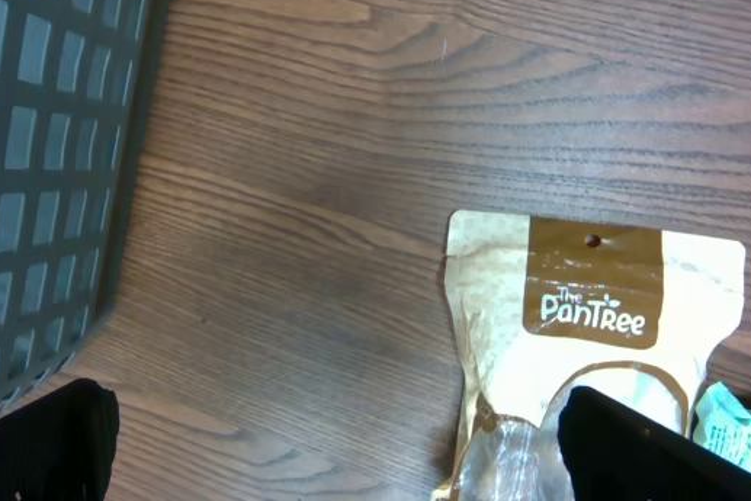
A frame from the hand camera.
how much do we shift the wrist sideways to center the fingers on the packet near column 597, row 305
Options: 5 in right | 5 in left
5 in right
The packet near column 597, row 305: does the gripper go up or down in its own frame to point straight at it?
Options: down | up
down
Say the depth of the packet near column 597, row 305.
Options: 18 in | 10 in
10 in
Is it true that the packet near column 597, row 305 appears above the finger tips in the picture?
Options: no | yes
yes
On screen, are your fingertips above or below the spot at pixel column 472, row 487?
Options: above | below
above
